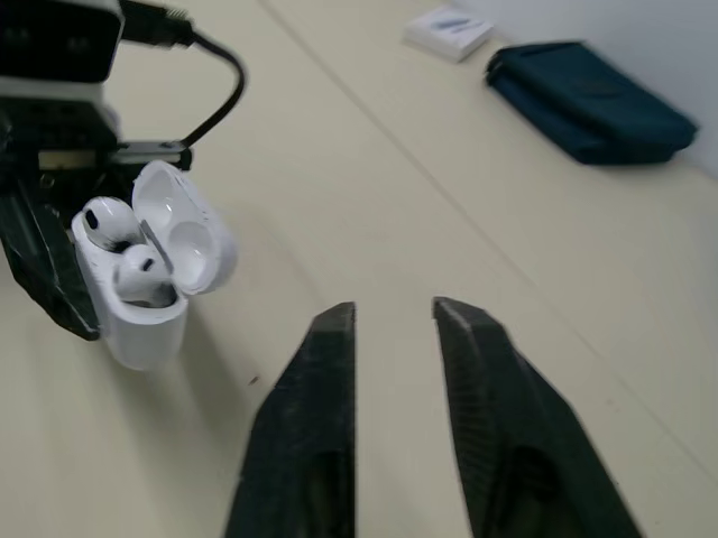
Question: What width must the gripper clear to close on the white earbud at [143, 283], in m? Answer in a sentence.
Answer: The estimated width of the white earbud at [143, 283] is 0.017 m.

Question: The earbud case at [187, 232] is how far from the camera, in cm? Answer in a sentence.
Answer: The earbud case at [187, 232] has a depth from the camera of 13.3 cm.

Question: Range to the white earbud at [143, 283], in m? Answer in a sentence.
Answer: The white earbud at [143, 283] has a depth from the camera of 0.131 m.

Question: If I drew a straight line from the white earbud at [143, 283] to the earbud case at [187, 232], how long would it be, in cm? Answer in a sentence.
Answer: The segment joining the white earbud at [143, 283] and the earbud case at [187, 232] has a length of 2.0 cm.

